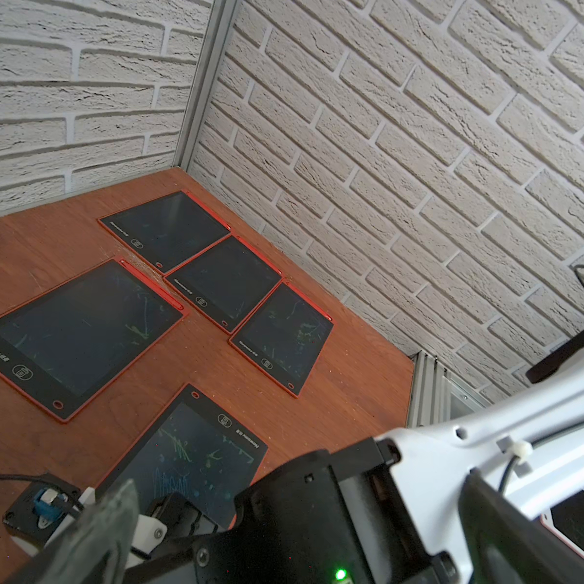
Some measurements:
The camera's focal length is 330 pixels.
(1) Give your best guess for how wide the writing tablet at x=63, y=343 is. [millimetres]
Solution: Around 144 millimetres, I'd say.
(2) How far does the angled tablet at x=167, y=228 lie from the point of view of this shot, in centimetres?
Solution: The depth is 61.2 centimetres.
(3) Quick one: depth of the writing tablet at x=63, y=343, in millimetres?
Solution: The camera is 402 millimetres from the writing tablet at x=63, y=343.
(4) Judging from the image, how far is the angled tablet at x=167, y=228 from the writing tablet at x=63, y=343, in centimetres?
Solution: Just about 27.8 centimetres.
